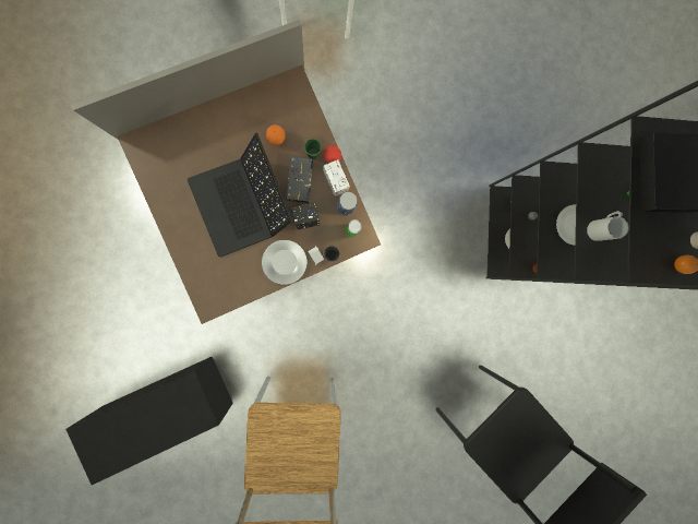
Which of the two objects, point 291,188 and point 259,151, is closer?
point 259,151

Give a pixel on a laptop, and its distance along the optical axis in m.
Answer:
[241,201], 1.431 m

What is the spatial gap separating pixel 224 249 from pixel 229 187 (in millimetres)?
252

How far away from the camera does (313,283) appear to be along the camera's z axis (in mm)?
2155

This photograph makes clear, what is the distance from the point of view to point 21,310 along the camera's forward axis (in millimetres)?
2009

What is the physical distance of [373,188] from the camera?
2201 millimetres

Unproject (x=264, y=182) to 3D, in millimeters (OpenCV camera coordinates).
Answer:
(-318, -298, 1332)

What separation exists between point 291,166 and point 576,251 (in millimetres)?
1234

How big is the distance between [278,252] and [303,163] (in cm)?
37.7

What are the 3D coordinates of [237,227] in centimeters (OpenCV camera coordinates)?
(-45.2, -13.9, 142.8)

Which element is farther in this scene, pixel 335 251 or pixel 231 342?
pixel 231 342

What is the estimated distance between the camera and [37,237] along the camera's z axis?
6.646 feet

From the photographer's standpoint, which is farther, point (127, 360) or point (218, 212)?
point (127, 360)

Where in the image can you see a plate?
(284,262)

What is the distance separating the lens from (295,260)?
1453 mm

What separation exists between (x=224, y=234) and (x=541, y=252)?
1.485 meters

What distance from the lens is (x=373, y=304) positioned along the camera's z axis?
2.184m

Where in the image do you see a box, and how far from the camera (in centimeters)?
(336, 177), 140.5 centimeters

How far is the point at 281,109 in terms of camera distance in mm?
1467

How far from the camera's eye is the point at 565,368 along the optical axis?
2282 mm
